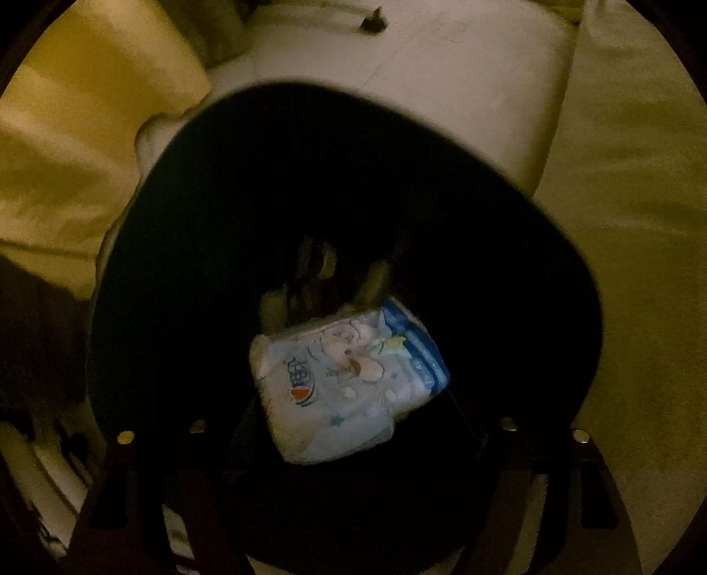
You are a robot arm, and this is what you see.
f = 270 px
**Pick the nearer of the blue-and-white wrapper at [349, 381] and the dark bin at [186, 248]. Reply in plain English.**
The blue-and-white wrapper is closer.

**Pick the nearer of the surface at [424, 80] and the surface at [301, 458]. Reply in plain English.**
The surface at [301, 458] is closer.

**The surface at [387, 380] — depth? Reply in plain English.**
Close to 0.093m.

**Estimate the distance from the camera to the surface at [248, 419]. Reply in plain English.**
I'd say 0.084m.

